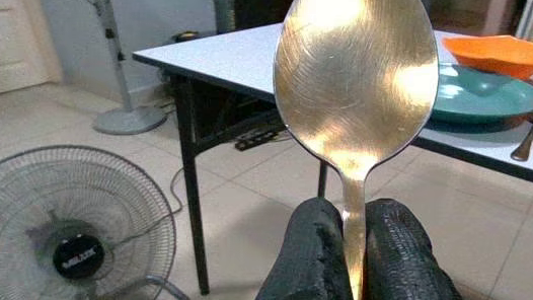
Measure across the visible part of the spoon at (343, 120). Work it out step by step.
Physical size ≈ 4.1 cm
Edge pixels: (275, 96), (408, 144)
Apparent size = sqrt((408 - 275)^2 + (144 - 96)^2) = 141 px
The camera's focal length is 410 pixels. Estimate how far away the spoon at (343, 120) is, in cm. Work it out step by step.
Depth = focal length * physical size / apparent size = 410 * 4.1 / 141 = 11.9 cm
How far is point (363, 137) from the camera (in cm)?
11.4
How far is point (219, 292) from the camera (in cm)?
113.5
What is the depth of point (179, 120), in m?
0.836
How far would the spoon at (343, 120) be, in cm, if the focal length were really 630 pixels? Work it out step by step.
Depth = focal length * physical size / apparent size = 630 * 4.1 / 141 = 18.3 cm
